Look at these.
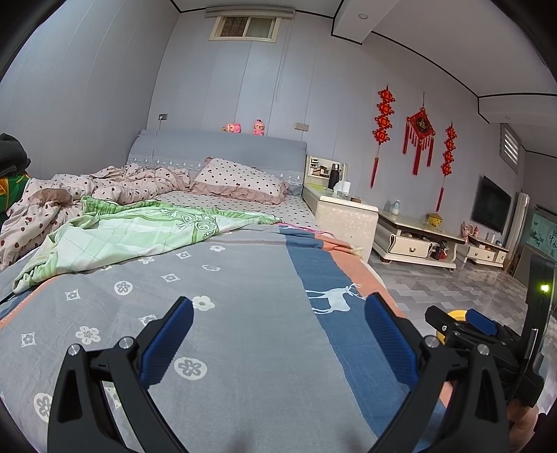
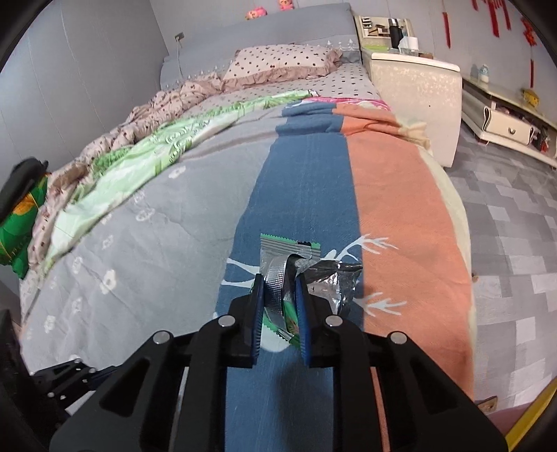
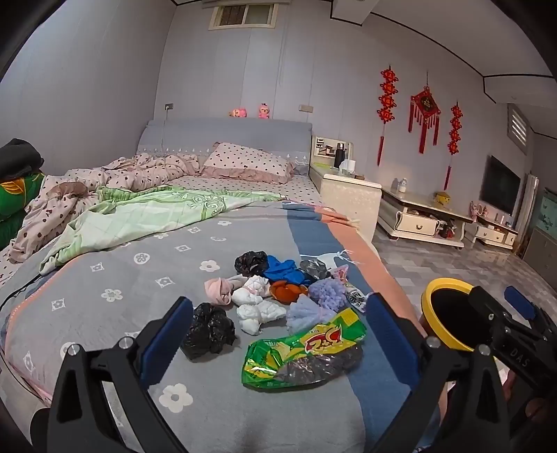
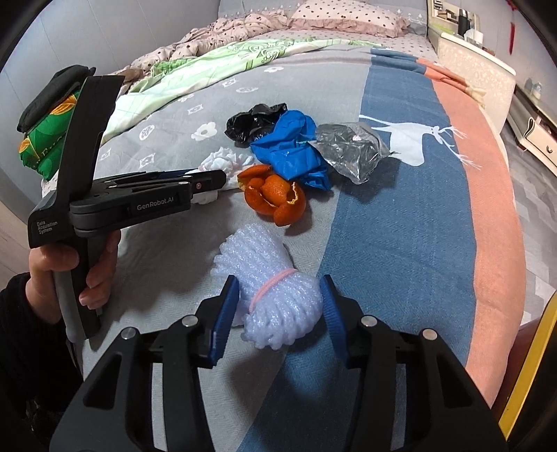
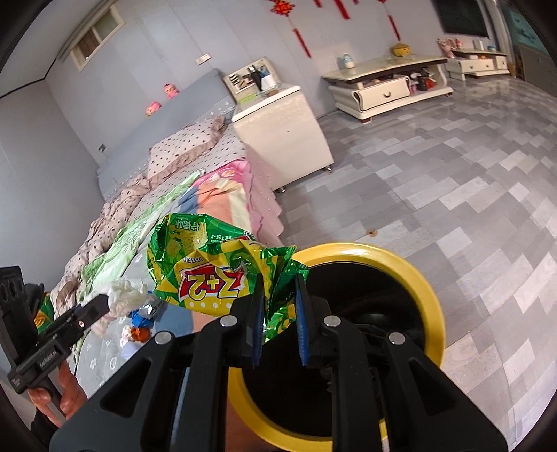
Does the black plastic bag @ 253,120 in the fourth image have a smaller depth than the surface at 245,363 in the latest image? no
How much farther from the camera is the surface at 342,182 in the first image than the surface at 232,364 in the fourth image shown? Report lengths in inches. 68.3 inches
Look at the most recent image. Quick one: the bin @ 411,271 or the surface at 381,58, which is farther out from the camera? the surface at 381,58
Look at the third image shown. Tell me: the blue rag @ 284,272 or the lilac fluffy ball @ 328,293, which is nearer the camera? the lilac fluffy ball
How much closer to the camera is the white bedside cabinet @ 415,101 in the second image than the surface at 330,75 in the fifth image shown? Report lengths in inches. 40.7 inches
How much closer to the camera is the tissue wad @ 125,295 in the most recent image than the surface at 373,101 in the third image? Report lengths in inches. 74.0 inches
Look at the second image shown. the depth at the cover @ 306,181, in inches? 10.2 inches
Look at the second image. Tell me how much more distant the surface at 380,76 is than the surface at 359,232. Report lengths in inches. 19.6 inches
